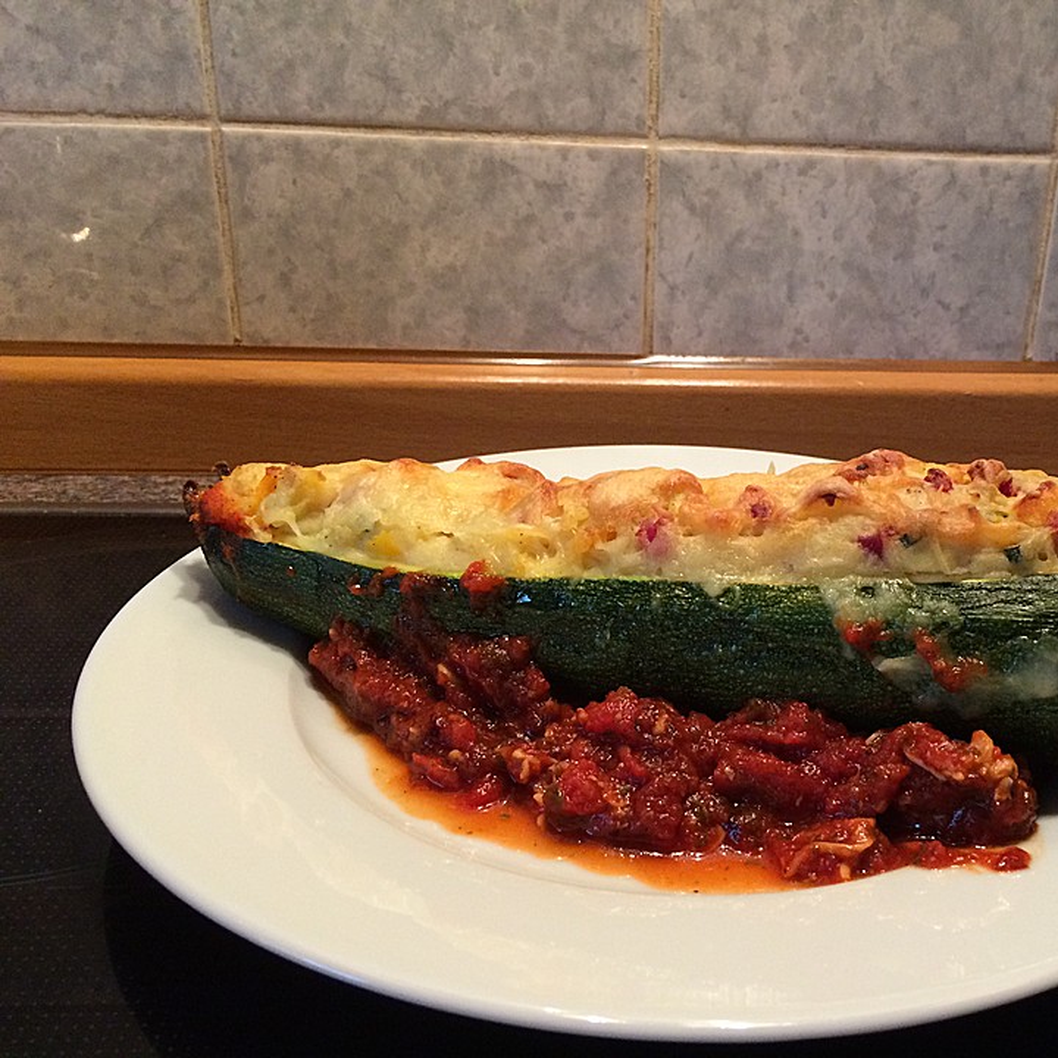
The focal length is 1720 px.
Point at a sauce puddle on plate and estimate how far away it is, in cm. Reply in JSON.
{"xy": [557, 847], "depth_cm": 37.2}
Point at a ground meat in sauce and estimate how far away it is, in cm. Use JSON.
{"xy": [679, 761], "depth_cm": 38.5}
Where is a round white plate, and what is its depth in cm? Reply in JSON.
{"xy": [576, 932], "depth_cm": 32.3}
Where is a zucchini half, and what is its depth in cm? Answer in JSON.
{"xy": [850, 644], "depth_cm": 38.2}
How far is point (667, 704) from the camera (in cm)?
39.6
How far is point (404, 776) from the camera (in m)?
0.394
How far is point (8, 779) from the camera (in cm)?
39.4
